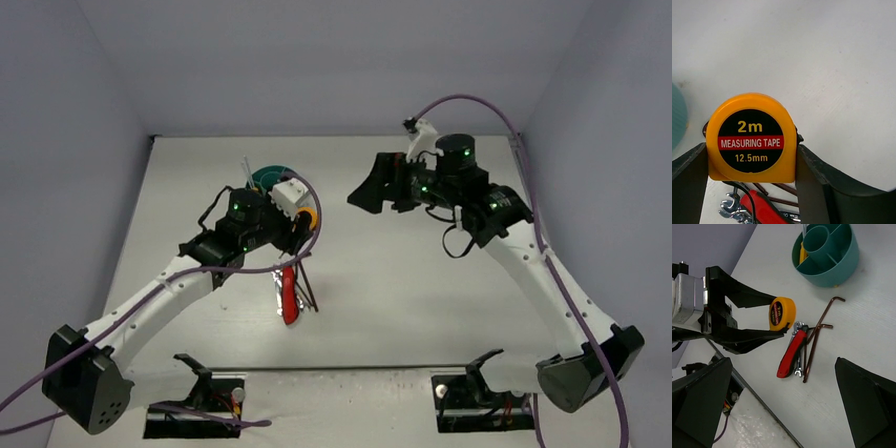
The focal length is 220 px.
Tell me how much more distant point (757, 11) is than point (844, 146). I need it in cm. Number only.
6.1
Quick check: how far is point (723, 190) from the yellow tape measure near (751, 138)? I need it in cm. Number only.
22.1
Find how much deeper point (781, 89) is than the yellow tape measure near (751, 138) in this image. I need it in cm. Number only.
23.5
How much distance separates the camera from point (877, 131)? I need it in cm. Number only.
35.3
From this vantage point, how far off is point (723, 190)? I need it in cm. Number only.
31.1
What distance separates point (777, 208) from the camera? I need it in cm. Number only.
30.9
